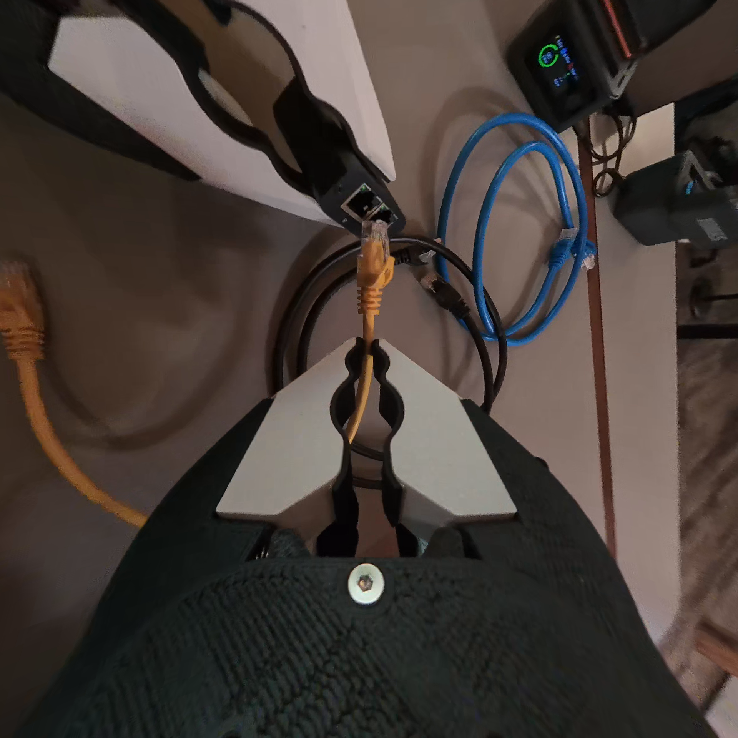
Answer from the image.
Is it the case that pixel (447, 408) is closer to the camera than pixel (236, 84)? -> yes
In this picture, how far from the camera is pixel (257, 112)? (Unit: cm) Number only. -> 16.5
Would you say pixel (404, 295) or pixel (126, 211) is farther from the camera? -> pixel (404, 295)
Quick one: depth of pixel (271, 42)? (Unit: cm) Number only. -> 16.5
